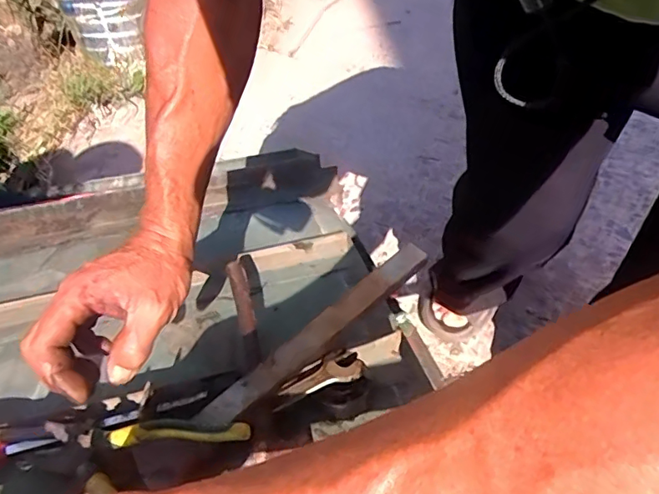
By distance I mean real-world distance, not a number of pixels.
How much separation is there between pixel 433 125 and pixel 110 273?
127.2 centimetres

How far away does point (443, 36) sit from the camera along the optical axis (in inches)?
72.81

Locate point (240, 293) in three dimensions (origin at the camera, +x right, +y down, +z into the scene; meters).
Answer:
(-0.092, 0.047, 0.530)

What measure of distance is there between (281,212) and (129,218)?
253 mm

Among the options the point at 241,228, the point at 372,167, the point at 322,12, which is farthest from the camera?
the point at 322,12

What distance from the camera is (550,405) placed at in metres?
0.144

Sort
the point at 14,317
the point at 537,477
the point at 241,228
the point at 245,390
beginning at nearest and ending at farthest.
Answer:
the point at 537,477
the point at 245,390
the point at 14,317
the point at 241,228

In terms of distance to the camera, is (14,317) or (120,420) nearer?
(120,420)

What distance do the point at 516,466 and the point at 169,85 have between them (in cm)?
33.7

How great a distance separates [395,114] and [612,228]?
0.656m

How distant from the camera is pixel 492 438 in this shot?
0.496 feet

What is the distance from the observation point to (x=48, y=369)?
0.331m

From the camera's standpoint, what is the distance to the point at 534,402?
148mm

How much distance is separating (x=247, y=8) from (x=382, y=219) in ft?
2.726

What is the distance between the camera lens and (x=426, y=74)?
1706 millimetres

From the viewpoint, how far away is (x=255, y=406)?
17.97 inches

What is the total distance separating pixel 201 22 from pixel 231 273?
0.259 metres

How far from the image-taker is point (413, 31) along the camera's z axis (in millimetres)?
1957

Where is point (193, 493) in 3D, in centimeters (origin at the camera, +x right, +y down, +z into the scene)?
(-5.4, 9.8, 20.7)

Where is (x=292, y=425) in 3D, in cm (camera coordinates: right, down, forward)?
(-3.4, 16.2, 47.8)

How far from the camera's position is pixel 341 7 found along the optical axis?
216.9 centimetres

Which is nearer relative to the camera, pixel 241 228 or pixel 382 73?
pixel 241 228
